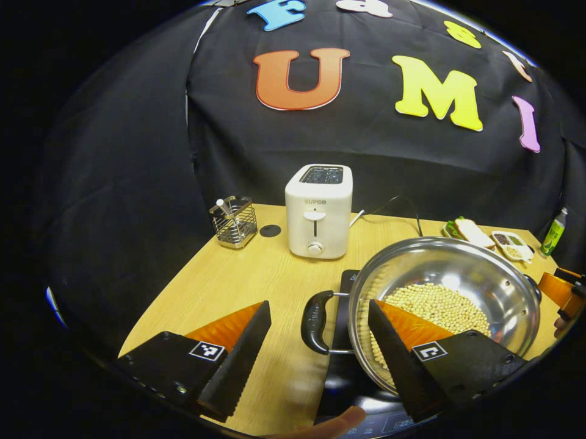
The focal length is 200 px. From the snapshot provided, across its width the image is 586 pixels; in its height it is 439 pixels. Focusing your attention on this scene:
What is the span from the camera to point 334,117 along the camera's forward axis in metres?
0.49

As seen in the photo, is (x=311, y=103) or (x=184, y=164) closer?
(x=311, y=103)

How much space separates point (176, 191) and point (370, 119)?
684mm

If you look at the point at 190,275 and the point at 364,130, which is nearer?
the point at 190,275

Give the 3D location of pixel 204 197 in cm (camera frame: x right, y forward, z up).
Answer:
(-35.8, 72.8, 9.8)

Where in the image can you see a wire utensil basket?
[234, 214]

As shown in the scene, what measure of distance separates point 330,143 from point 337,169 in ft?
0.54

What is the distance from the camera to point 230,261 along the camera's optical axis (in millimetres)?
383

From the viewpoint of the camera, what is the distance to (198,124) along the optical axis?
1.900 ft

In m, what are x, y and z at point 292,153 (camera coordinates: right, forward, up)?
(-0.008, 0.570, 0.231)

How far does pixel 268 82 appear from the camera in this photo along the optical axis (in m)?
0.48

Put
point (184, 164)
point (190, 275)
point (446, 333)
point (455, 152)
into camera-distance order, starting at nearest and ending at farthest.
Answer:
point (446, 333), point (190, 275), point (455, 152), point (184, 164)

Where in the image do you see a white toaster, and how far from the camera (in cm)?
(318,210), 31.7 cm

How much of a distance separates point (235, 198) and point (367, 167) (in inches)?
15.43

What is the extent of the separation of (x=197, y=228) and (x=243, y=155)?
13.81 inches

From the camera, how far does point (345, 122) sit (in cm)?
49.5

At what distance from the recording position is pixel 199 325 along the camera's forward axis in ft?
0.79

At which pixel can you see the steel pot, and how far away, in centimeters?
[484, 275], 17.4 centimeters

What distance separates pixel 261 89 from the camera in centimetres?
49.2

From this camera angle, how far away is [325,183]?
1.125ft
